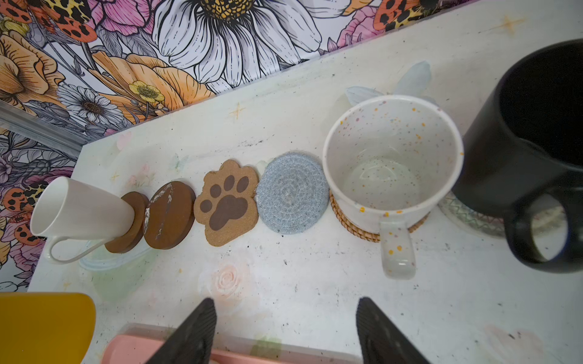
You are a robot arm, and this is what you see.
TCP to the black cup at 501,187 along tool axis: 7.0 cm
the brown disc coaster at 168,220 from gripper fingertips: 30.7 cm
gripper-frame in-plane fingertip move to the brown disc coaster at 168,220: left by 18.8 cm, then down by 10.2 cm
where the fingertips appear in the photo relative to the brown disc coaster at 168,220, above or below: below
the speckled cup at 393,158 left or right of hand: right
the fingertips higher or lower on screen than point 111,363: higher
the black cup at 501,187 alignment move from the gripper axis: right by 15.7 cm, then up by 2.5 cm
